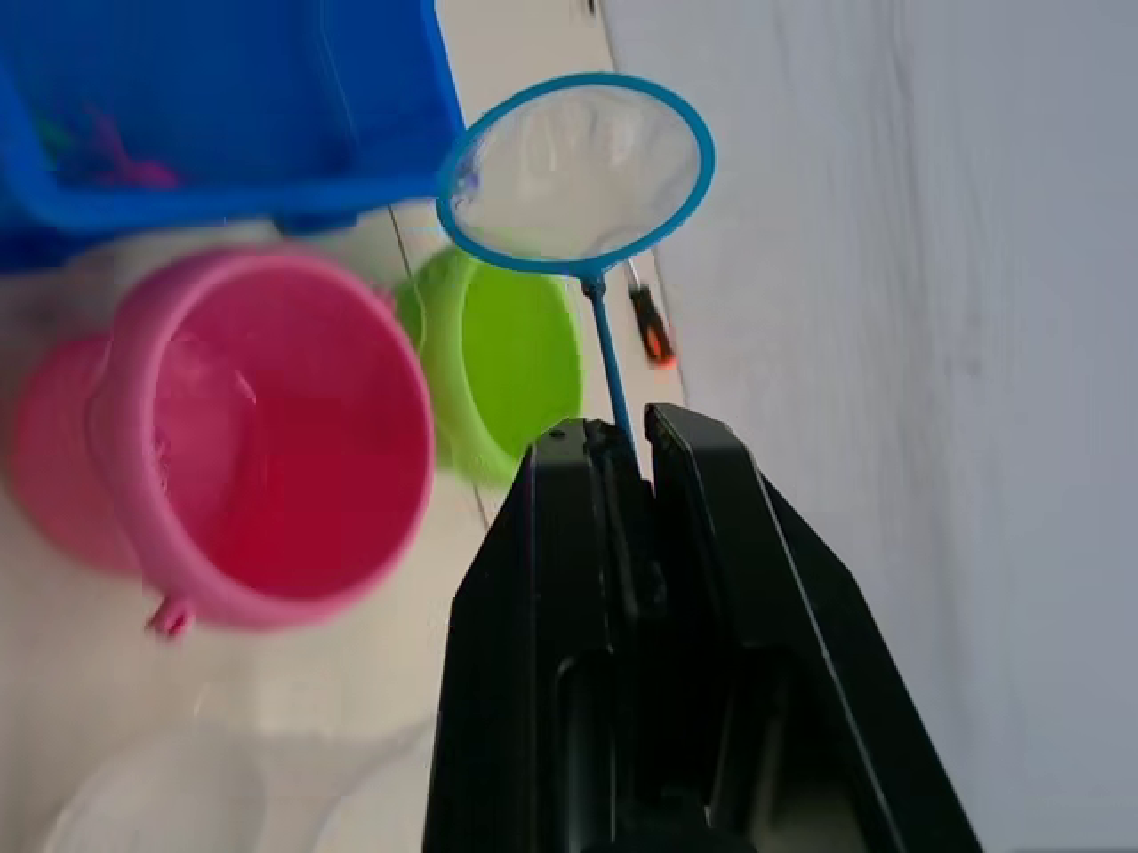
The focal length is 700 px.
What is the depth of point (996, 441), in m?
0.605
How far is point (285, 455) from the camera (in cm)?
25.3
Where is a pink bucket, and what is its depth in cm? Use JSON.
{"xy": [226, 448], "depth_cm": 24.3}
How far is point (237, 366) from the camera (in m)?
0.242
